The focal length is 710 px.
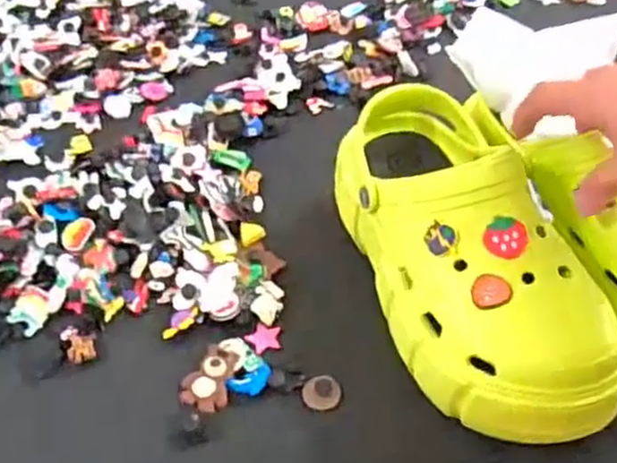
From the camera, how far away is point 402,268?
45.1 cm

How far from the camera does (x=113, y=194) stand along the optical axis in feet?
1.816

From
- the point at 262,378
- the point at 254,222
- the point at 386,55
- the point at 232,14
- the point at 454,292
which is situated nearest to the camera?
the point at 454,292

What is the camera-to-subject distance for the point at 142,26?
74.5 centimetres

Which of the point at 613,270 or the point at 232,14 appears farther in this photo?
the point at 232,14

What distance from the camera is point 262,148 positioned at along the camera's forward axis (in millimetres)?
626

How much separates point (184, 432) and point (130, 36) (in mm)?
447

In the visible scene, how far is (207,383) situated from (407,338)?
0.133 meters

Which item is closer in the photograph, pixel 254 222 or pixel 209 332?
pixel 209 332

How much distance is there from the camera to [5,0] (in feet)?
2.605

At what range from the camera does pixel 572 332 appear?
0.388 m

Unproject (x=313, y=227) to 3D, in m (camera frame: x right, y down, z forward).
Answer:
(0.004, -0.003, 0.565)

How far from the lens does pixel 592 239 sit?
0.446m

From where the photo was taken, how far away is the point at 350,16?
29.73 inches

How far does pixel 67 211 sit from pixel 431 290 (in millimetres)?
292

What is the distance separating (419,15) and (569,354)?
1.535 feet

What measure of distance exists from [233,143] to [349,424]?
0.276 m

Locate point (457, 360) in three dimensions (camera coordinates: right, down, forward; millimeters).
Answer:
(86, 74, 410)

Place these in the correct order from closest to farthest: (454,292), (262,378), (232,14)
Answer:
(454,292) < (262,378) < (232,14)

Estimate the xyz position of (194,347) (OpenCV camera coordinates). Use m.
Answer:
(-0.078, 0.079, 0.487)

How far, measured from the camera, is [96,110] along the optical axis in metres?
0.665

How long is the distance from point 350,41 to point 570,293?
15.98 inches
